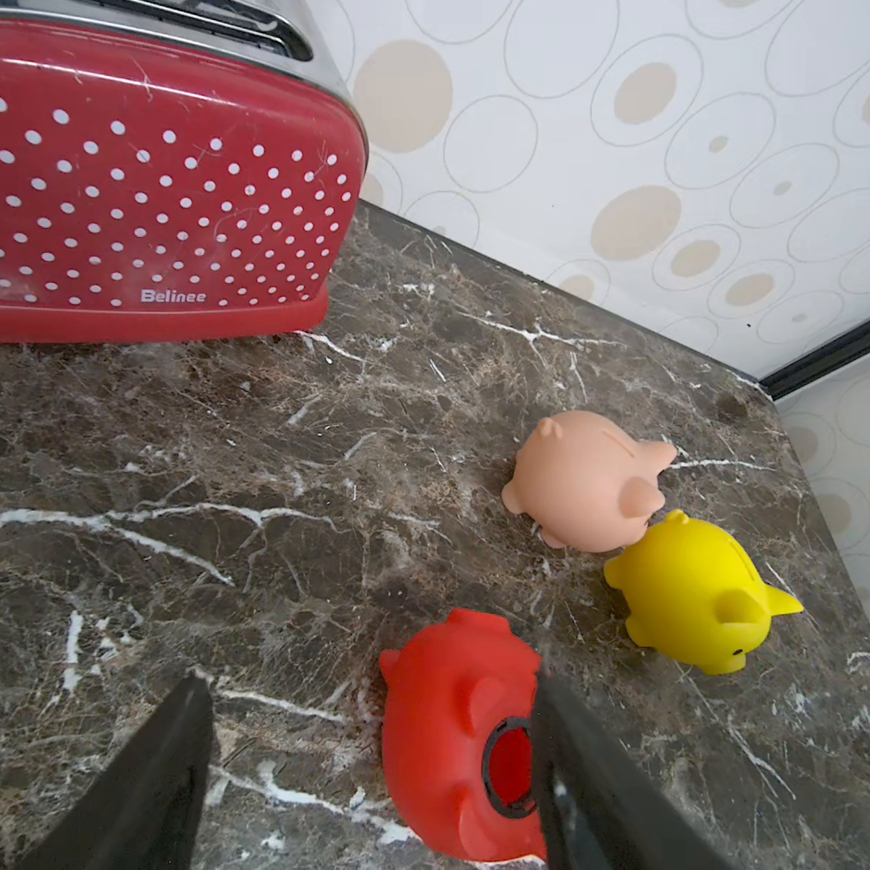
Can you tell me how I should move the hand, sideways, vertically and forward or back, to get to the red polka-dot toaster near column 134, row 138? I need it in millimetres. Leave out the unit. Positive means right and up and forward.

(-117, 94, 222)

The gripper must shift which way to line up with the peach-pink piggy bank near column 587, row 473, left or right?

right

